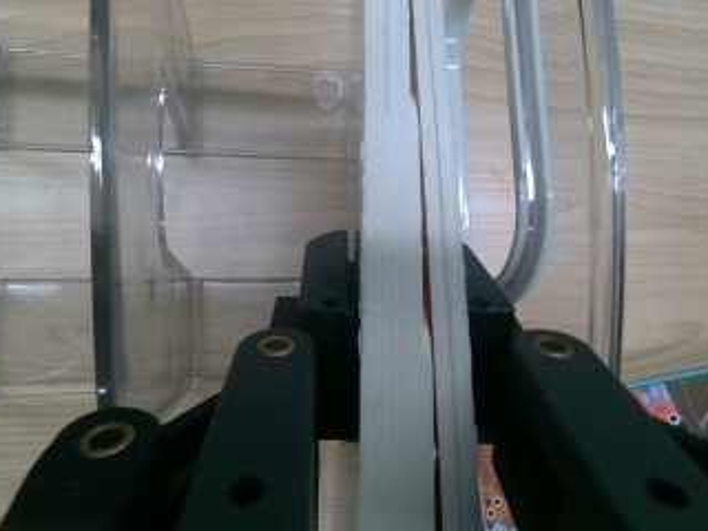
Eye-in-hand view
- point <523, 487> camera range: 3 in
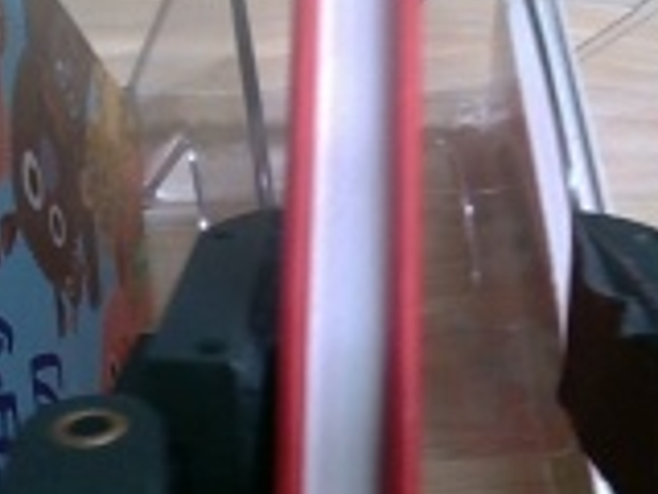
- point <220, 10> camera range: 8 in
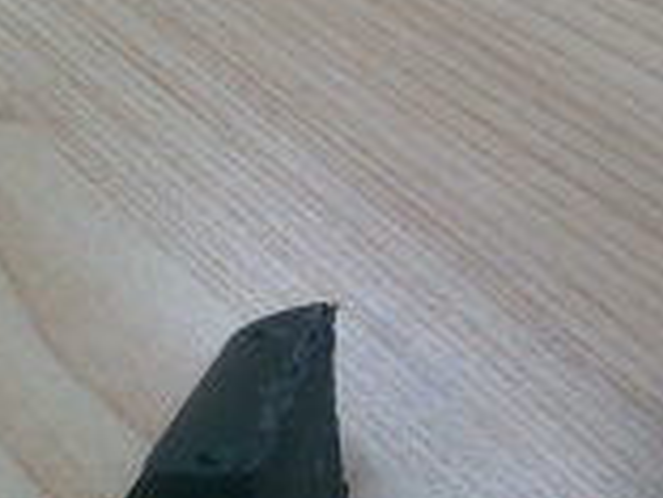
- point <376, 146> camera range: 5 in
